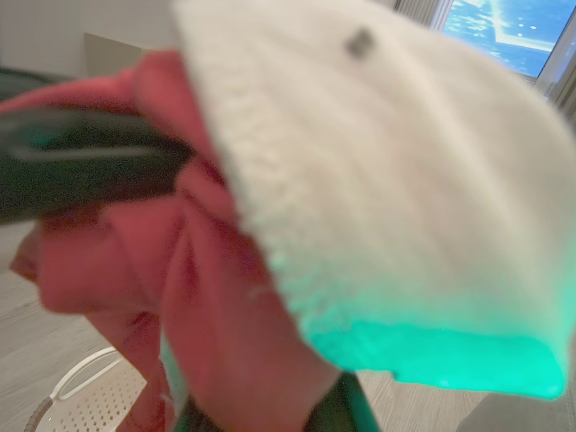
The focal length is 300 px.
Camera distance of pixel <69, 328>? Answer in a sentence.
Pixel <69, 328> is at a depth of 617 mm.
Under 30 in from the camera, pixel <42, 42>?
no
